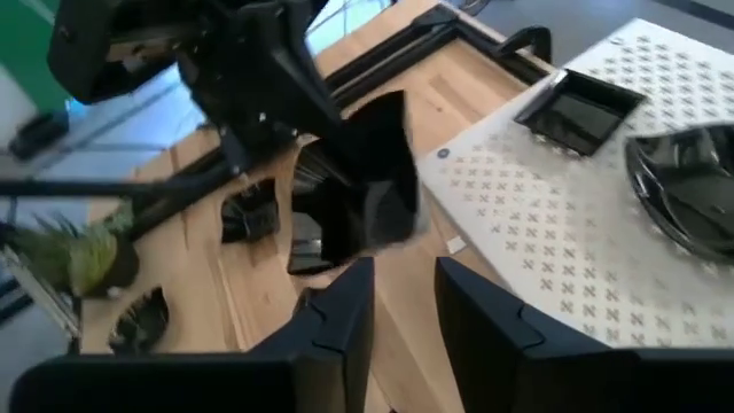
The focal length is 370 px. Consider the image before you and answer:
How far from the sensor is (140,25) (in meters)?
0.14

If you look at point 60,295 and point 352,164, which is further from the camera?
point 60,295

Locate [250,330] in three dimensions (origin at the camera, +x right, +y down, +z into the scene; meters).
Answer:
(-0.151, 0.150, 0.450)

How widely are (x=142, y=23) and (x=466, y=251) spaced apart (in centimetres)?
35.4

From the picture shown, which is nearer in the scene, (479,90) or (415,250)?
(415,250)

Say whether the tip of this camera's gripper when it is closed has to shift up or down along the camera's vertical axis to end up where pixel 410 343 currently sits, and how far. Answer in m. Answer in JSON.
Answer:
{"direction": "down", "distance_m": 0.122}

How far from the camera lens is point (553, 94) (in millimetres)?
283

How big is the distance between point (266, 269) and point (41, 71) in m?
3.29

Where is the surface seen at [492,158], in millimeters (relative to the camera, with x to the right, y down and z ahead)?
(92, -38, 286)

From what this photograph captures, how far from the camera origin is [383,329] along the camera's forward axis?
1.310 feet

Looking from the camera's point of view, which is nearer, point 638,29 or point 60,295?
point 638,29

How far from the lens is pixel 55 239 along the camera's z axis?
49.8 centimetres

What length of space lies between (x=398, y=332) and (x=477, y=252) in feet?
0.58

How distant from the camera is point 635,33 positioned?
29.7 centimetres

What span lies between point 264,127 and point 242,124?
0.03 m

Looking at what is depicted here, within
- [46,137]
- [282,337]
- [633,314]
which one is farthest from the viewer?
[46,137]

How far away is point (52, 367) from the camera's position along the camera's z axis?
34mm

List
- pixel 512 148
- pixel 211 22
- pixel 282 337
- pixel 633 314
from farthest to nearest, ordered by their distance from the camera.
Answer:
pixel 512 148, pixel 633 314, pixel 211 22, pixel 282 337

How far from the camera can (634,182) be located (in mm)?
221

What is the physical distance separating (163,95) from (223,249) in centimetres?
253.8

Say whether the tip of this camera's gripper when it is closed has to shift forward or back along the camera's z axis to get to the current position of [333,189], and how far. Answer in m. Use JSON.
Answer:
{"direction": "forward", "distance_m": 0.098}

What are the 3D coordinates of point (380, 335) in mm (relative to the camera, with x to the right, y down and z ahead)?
(7, 137, 397)

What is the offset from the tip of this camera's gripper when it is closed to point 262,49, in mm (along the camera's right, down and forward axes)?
(-65, -96, 71)

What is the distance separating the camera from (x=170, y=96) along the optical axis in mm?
2533

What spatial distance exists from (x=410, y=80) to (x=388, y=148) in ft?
1.43

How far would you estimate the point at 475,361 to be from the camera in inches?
2.93

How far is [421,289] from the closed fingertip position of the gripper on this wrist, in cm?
31.1
